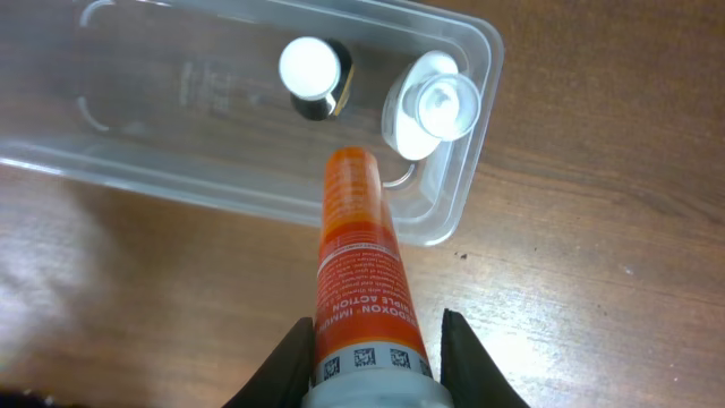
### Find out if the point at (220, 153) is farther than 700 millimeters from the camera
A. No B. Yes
A

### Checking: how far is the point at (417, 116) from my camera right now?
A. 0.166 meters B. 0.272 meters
A

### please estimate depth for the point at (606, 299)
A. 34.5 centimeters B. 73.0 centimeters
A

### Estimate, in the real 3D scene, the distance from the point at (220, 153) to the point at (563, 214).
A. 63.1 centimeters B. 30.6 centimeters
B

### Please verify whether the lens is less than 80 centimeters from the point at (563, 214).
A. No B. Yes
B

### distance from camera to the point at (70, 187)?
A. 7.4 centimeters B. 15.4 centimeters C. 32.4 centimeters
C

